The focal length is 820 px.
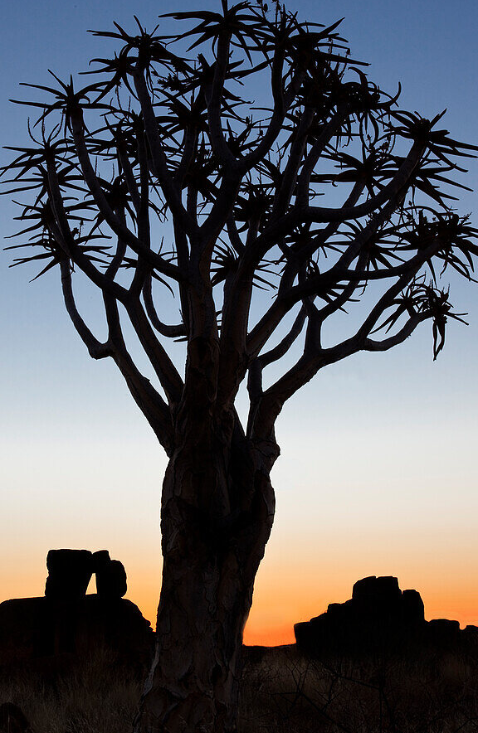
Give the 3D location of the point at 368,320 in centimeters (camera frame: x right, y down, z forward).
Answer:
(127, -45, 806)

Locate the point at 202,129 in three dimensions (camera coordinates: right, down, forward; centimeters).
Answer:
(-36, -233, 806)

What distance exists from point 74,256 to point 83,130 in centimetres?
122

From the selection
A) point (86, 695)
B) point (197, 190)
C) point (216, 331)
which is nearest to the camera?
point (216, 331)

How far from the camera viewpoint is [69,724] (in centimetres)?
875

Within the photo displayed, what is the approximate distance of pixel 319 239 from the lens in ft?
25.0

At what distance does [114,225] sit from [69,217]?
1730mm

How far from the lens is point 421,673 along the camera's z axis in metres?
11.6

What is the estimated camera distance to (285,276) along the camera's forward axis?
310 inches

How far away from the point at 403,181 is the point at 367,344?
1.63m

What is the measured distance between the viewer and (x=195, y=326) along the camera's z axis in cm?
701

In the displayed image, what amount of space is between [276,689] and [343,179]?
249 inches

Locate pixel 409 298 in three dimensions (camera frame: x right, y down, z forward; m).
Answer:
(1.85, -0.75, 8.97)

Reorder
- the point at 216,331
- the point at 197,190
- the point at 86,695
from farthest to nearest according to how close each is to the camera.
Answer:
the point at 86,695, the point at 197,190, the point at 216,331

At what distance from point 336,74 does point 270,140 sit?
54.3 inches

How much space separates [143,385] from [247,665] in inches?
273

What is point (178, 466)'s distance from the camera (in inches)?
264

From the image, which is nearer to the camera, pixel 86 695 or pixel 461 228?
pixel 461 228

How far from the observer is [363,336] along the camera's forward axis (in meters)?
8.01

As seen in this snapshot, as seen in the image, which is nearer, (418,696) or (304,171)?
(304,171)

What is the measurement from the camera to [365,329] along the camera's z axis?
8.01m

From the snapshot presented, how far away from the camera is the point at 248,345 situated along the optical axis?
7399 mm

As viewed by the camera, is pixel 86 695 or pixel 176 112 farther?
pixel 86 695
